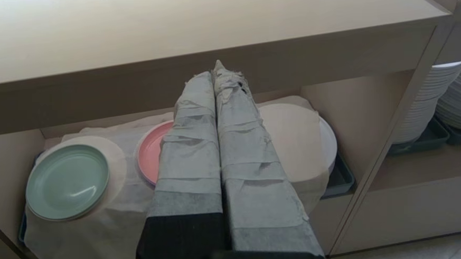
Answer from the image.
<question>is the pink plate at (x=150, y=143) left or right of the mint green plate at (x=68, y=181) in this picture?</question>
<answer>right</answer>
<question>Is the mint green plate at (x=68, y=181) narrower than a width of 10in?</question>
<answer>yes</answer>
